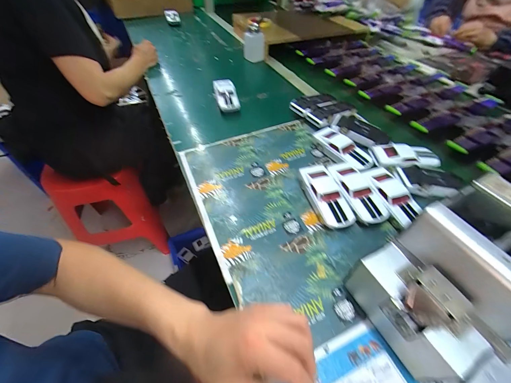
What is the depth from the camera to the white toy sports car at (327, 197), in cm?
41.2
